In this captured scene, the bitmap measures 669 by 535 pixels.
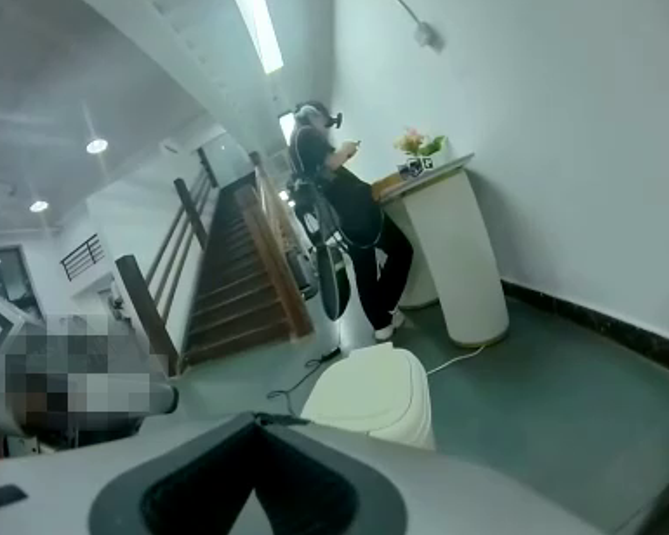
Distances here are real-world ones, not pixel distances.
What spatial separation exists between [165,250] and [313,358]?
8.425 ft

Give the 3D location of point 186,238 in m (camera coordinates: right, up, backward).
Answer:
(-2.281, 0.483, -3.647)

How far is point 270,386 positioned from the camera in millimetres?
1490

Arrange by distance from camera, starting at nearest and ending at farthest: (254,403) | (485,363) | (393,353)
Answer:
(393,353) → (485,363) → (254,403)

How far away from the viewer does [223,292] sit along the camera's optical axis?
118.76 inches

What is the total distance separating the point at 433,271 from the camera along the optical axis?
1264 millimetres

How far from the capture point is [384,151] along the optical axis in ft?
8.116

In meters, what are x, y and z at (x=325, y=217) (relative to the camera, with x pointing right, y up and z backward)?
(-0.042, 0.272, -1.451)

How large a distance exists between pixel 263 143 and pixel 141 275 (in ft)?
10.139

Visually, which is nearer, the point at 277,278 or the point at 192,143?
the point at 277,278

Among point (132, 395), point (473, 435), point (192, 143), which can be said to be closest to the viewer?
point (132, 395)

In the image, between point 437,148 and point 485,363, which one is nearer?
point 485,363

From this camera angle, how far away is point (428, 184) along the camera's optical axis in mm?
1122

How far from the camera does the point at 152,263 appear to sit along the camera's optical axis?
2554mm

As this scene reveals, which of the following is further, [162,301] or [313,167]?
[162,301]

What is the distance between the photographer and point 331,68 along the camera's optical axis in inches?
96.91

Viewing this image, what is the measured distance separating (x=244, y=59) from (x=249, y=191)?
5.143ft

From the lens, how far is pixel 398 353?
0.571m

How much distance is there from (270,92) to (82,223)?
679.4 centimetres

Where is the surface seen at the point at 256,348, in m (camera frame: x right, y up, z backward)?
(-0.694, -0.750, -2.265)

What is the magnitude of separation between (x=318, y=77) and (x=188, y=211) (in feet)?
9.682

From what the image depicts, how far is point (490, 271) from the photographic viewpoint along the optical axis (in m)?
1.128

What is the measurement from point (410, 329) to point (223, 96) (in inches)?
110.71
